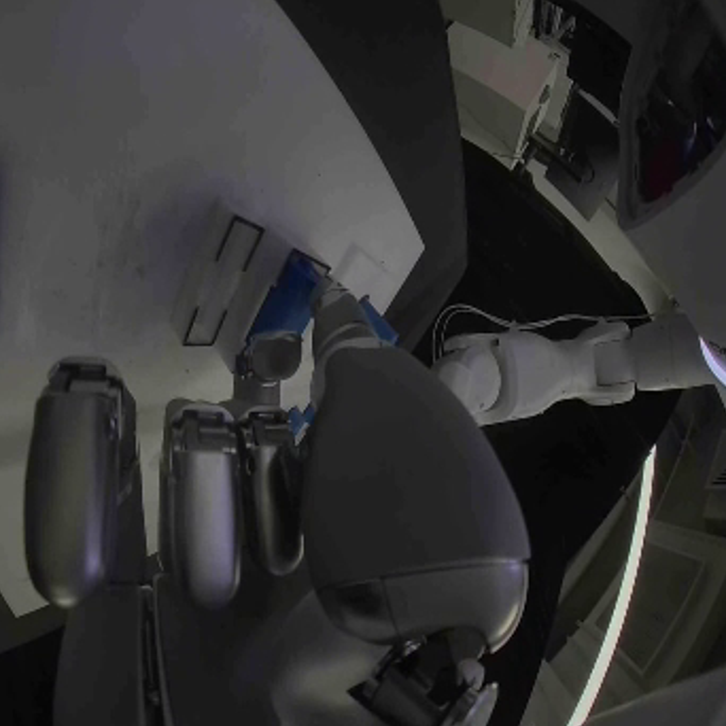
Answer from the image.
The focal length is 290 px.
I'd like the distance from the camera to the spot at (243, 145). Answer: The depth is 9.7 centimeters.
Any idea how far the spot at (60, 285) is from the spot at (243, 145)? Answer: About 8.4 centimeters, straight-line.
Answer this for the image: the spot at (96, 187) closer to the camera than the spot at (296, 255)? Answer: yes
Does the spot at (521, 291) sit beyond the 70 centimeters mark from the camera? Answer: yes
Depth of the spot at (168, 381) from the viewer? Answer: That's 13.3 centimeters.
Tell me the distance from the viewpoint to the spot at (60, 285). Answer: I'd estimate 6.0 centimeters.
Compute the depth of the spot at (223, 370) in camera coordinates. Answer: Its depth is about 17.0 centimeters.
